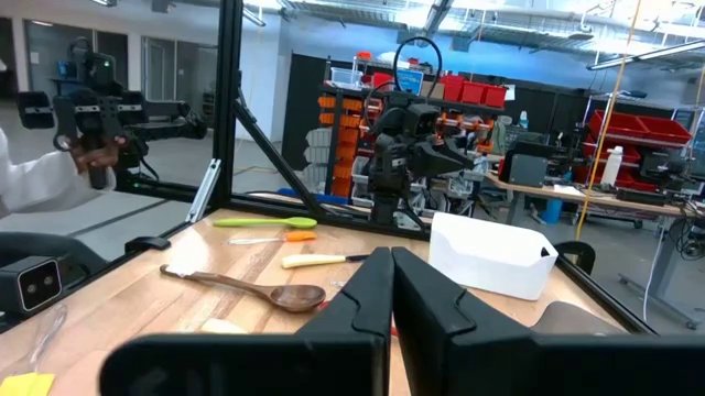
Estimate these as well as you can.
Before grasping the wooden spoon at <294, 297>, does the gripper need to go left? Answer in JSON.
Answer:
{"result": true}
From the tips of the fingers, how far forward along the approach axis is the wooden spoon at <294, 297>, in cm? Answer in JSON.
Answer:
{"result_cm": 28.0}
